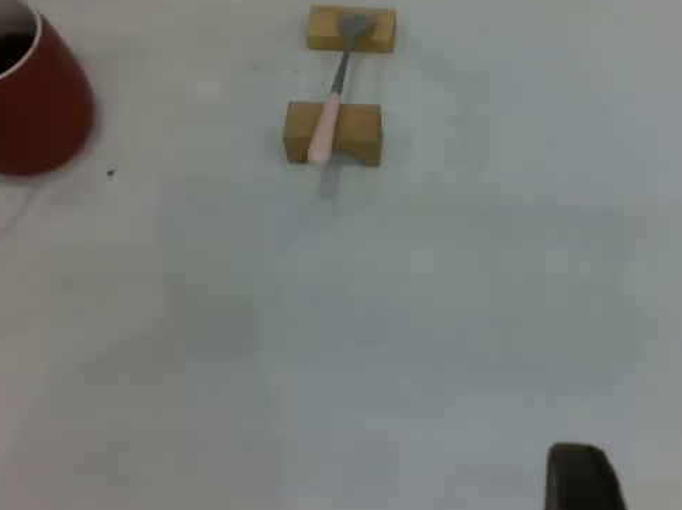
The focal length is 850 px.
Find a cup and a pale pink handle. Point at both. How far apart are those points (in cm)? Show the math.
Cup: pixel (27, 103), depth ~ 50.6 cm
Pale pink handle: pixel (321, 142), depth ~ 52.9 cm
Offset in the image plane ~ 17.1 cm
Depth offset = 52.9 - 50.6 = 2.3 cm
Straight-line distance = sqrt(offset in the image plane**2 + depth offset**2) = sqrt(17.1**2 + 2.3**2) = 17.3 cm
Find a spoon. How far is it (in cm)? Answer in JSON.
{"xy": [356, 23], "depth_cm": 61.0}
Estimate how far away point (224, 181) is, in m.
0.558
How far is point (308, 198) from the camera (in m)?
0.552
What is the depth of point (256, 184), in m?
0.558
